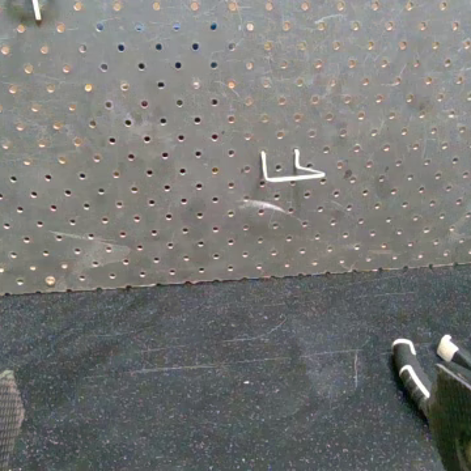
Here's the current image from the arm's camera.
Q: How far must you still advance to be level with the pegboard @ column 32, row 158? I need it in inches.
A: approximately 9.2 inches
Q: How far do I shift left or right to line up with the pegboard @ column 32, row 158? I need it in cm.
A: left 15.3 centimetres
